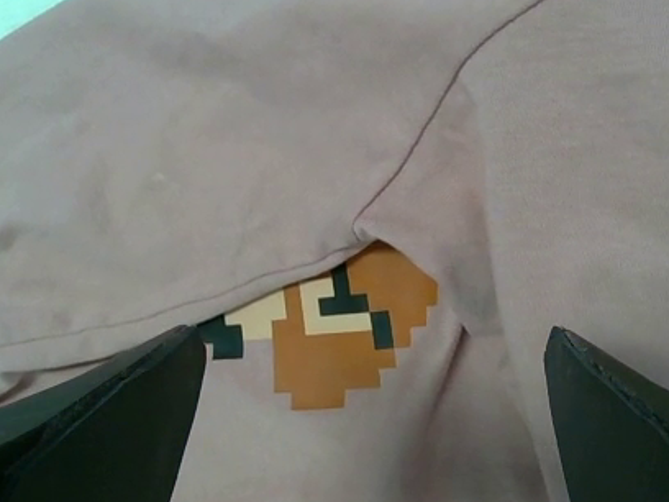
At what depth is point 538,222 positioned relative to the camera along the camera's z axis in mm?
171

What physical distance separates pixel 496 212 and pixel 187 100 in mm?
139

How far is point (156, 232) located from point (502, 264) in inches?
5.88

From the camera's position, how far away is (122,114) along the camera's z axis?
273 millimetres

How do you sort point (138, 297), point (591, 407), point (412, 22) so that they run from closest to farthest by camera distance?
point (591, 407), point (412, 22), point (138, 297)

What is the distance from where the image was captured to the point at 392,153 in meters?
0.20

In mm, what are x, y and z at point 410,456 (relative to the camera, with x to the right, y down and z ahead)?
(27, 72, 220)

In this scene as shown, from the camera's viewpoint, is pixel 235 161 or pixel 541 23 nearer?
pixel 541 23

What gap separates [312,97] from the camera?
0.23 metres

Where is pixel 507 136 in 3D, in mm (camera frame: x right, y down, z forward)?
(47, -31, 171)

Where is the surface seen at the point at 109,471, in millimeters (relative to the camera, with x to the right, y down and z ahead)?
(-36, 35, 105)

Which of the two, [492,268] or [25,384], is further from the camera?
[25,384]

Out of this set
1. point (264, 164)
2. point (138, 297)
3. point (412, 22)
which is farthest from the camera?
point (138, 297)

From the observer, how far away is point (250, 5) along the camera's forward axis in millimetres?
239

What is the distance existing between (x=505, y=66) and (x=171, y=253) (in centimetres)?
15.4

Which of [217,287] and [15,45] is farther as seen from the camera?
[15,45]

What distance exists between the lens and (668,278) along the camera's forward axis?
160 mm

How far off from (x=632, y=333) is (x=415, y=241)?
0.225 feet

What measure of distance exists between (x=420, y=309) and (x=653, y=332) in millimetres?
80

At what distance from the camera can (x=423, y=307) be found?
8.68 inches

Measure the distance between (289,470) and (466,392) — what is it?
7.7cm

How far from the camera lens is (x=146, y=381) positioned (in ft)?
0.39

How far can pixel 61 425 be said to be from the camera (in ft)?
0.30
